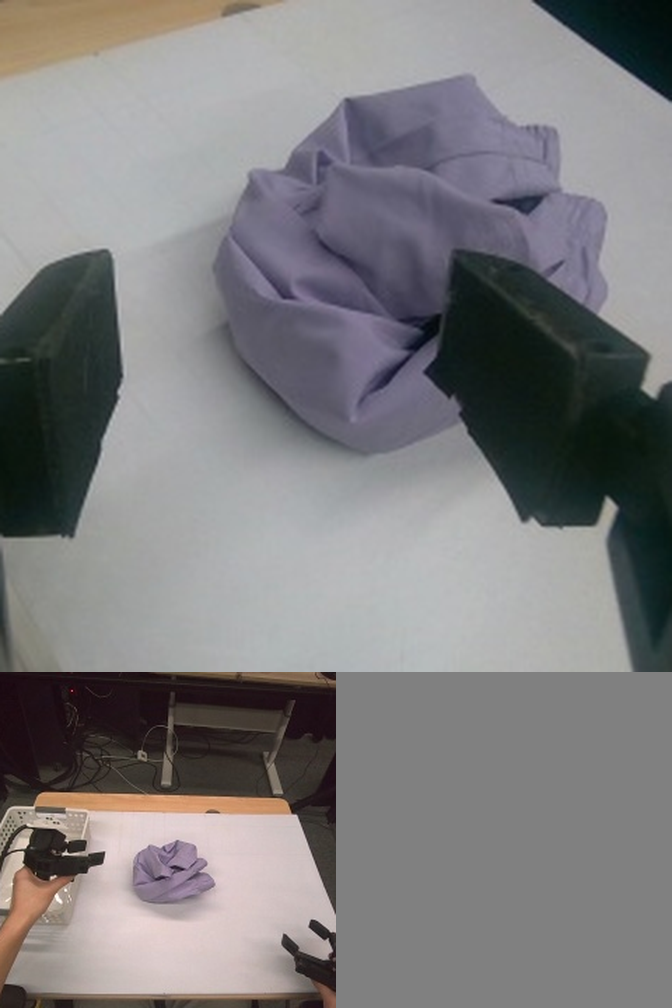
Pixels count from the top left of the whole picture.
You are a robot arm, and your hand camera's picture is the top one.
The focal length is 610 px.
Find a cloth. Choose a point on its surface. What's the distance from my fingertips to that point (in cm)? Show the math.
Where the fingertips would meet: pixel (276, 310), depth ≈ 10.8 cm
Cloth: pixel (413, 301), depth ≈ 23.8 cm
Ahead = object depth − fingertip depth = 23.8 − 10.8 = 13.0 cm
Right of the fingertips ≈ 5.9 cm
Down from the fingertips ≈ -0.9 cm
Straight-line distance = √(ahead² + right² + down²) = √(13.0² + 5.9² + (-0.9)²) = 14.3 cm
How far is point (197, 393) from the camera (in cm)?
26.9
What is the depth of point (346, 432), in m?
0.24
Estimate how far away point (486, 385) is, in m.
0.10
